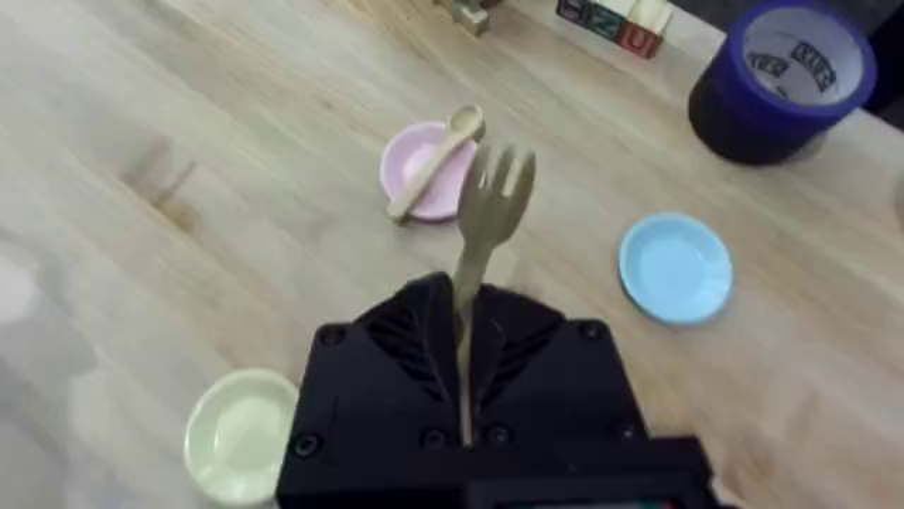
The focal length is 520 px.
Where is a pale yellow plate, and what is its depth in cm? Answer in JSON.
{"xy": [243, 433], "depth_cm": 33.3}
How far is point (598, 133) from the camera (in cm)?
41.1
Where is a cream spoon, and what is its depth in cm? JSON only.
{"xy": [437, 161], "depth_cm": 38.8}
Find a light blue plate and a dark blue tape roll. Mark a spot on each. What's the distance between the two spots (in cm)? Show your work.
Light blue plate: pixel (675, 266), depth ≈ 37.3 cm
Dark blue tape roll: pixel (781, 78), depth ≈ 40.4 cm
Difference in the image plane ≈ 17.5 cm
Depth difference = 40.4 - 37.3 = 3.1 cm
Distance = sqrt(difference in the image plane^2 + depth difference^2) = sqrt(17.5^2 + 3.1^2) = 17.8 cm
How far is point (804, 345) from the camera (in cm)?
36.0
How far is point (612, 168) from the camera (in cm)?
40.1
